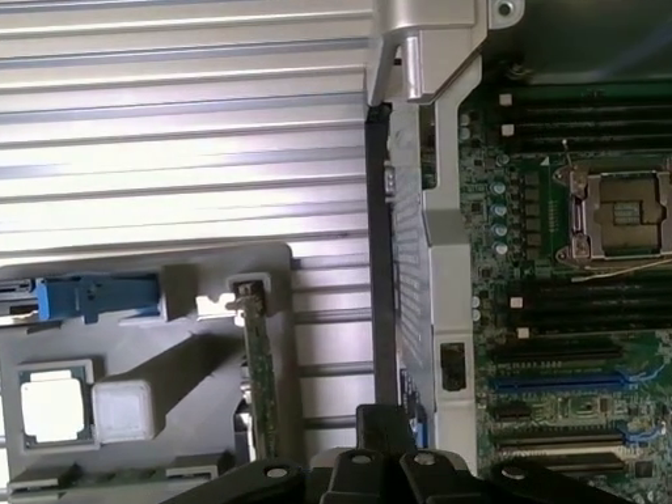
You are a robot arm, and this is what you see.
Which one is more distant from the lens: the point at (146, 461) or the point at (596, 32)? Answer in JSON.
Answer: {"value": "point at (146, 461)"}
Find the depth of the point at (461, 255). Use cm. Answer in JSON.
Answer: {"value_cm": 20.7}
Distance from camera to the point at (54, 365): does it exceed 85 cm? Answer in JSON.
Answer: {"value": false}
